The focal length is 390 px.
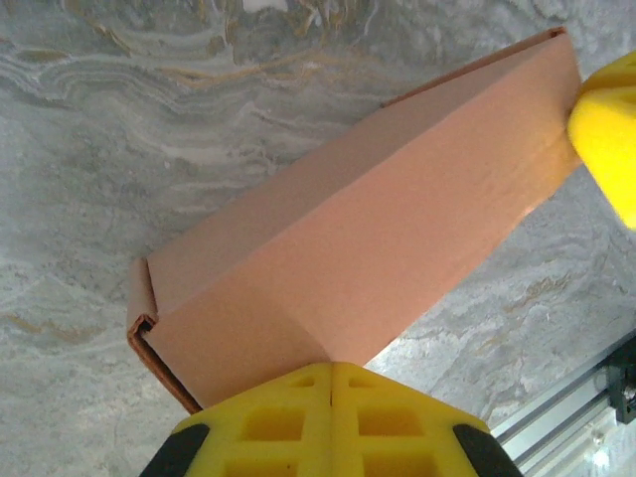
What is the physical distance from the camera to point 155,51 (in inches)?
6.28

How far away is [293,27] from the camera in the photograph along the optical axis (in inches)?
7.28

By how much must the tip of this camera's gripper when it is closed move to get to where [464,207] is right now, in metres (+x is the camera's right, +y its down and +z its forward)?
(0.037, -0.044, 0.012)

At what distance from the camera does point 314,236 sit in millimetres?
87

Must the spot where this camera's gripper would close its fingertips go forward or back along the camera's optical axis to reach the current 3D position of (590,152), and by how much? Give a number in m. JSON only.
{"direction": "forward", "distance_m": 0.023}

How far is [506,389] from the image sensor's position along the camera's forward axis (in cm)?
28.4

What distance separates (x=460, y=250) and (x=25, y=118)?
0.522 ft

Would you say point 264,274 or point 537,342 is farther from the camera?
point 537,342

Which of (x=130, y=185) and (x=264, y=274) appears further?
(x=130, y=185)

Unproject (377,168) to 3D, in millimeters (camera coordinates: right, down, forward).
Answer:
(13, -17, 93)

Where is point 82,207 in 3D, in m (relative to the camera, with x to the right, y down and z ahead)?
(-0.095, -0.013, 0.154)

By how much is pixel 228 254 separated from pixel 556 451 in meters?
0.36

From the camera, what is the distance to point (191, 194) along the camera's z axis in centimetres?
17.2

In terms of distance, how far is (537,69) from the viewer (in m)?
0.11

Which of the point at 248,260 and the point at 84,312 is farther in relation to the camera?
the point at 84,312

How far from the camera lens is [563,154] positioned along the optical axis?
122 mm

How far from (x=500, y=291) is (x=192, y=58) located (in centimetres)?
23.7

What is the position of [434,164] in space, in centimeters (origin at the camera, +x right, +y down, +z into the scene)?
(2.9, -1.9, 9.9)

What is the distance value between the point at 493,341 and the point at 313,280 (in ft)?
0.76

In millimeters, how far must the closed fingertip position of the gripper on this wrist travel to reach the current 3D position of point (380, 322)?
20

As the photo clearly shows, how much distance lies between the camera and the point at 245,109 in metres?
0.18

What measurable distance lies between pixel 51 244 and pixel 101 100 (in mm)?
60

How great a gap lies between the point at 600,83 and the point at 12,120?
198 mm

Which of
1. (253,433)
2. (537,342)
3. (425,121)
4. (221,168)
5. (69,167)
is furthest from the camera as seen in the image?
(537,342)

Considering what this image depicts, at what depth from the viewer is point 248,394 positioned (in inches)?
2.88

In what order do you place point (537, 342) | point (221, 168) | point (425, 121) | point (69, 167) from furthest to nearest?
1. point (537, 342)
2. point (221, 168)
3. point (69, 167)
4. point (425, 121)

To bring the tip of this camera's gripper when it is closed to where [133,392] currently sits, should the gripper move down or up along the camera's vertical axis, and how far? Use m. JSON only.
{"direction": "down", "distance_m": 0.032}
